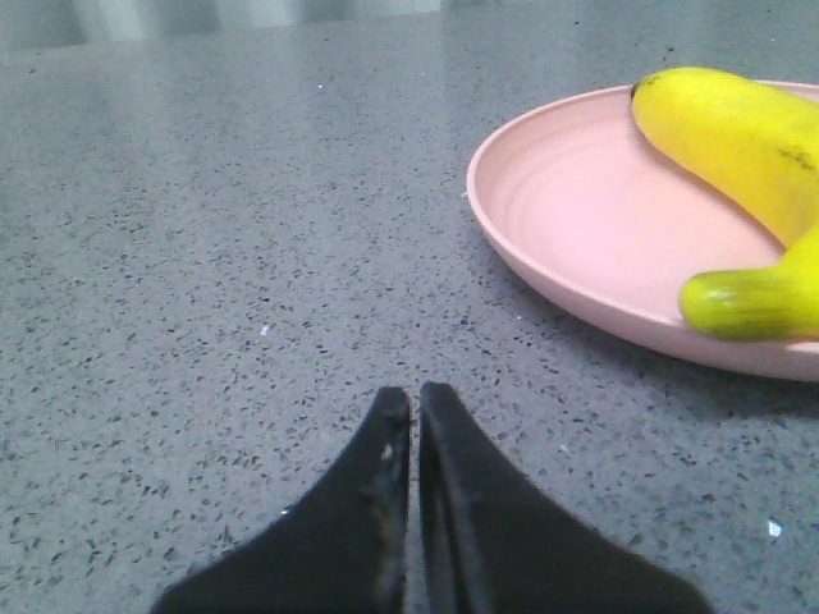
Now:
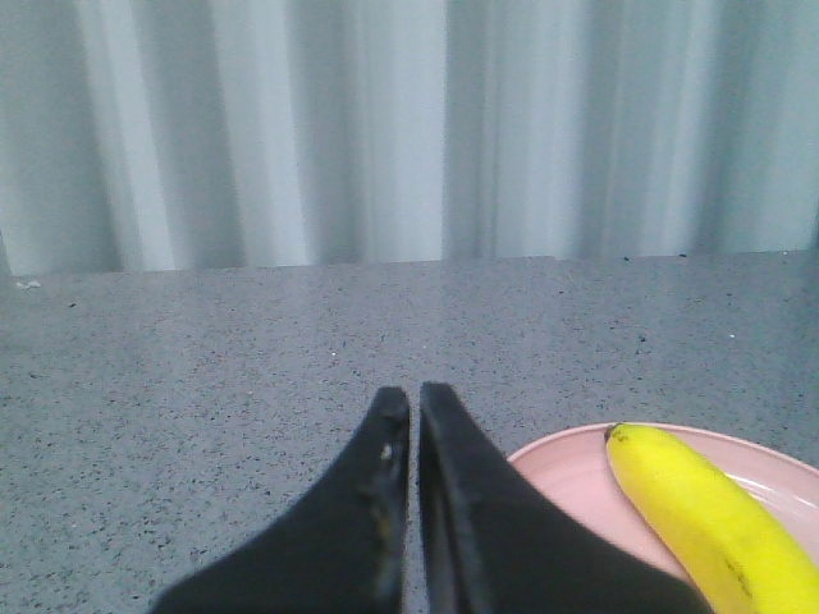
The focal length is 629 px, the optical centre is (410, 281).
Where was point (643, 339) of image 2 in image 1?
[671, 49]
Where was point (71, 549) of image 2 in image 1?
[34, 235]
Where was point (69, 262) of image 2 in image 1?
[28, 40]
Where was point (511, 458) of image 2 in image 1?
[521, 117]
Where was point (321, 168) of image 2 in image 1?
out of view
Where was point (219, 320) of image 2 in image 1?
[192, 70]
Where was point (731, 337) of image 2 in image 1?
[771, 40]
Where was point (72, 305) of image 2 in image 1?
[32, 69]
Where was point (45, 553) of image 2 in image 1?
[5, 240]
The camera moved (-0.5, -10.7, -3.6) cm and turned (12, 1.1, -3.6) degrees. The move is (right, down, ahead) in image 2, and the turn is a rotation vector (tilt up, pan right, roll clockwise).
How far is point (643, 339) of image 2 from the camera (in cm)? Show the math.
Match in image 1: (671, 49)
Lens distortion: small
With the camera's turn undone = (671, 49) rotated by (-12, -1.1, 3.6) degrees = (654, 206)
Shift in y = 206 - 339 = -133 px
Pixels from centre = 206 - 281 = -75 px
Depth = (focal length * move down - pixels from centre * move ahead) / shift = (629 * (-10.7) - (-75) * (-3.6)) / (-133) = (-6730.3 - 270) / (-133) = -7000.3 / (-133) = 52.6 cm
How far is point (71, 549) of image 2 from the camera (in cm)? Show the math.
Match in image 1: (34, 235)
Lens distortion: small
With the camera's turn undone = (34, 235) rotated by (-12, -1.1, 3.6) degrees = (16, 343)
Shift in y = 343 - 549 = -206 px
Pixels from centre = 343 - 281 = 62 px
Depth = (focal length * move down - pixels from centre * move ahead) / shift = (629 * (-10.7) - 62 * (-3.6)) / (-206) = (-6730.3 - (-223.2)) / (-206) = -6507.1 / (-206) = 31.6 cm
